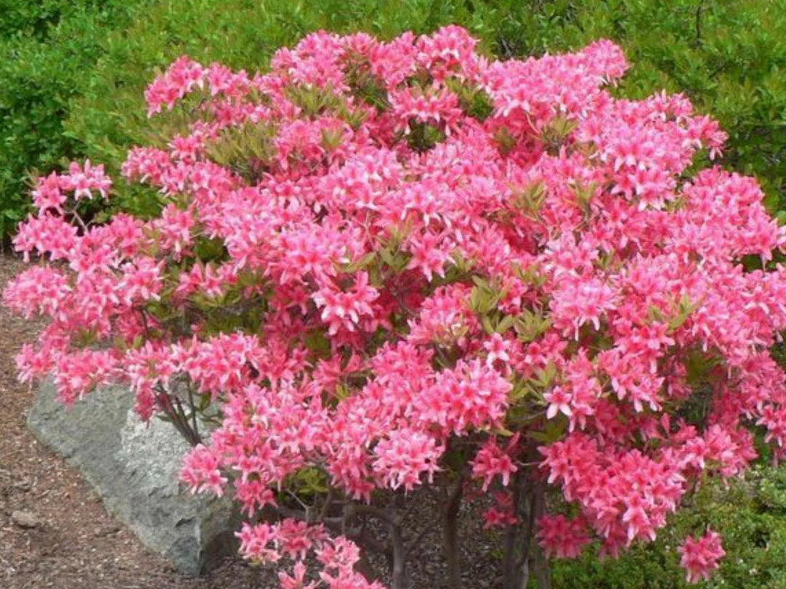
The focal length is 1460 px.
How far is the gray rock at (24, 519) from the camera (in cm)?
496.9
